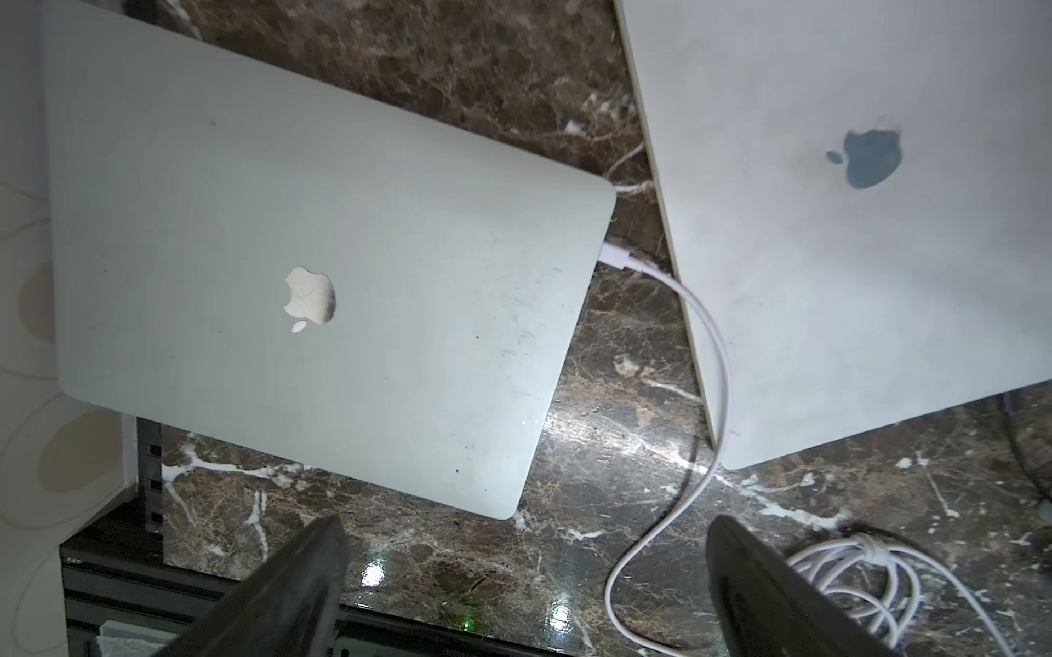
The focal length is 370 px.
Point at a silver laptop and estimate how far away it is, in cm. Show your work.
Location: (323, 265)
Opposite edges: (222, 439), (336, 88)
Apparent size = sqrt((336 - 222)**2 + (439 - 88)**2) = 369 px
Physical size ~ 21.2 cm
Distance from the camera = focal length * physical size / apparent size = 370 * 21.2 / 369 = 21.3 cm
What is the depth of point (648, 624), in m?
0.285
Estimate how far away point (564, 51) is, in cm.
19.3
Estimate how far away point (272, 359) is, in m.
0.224
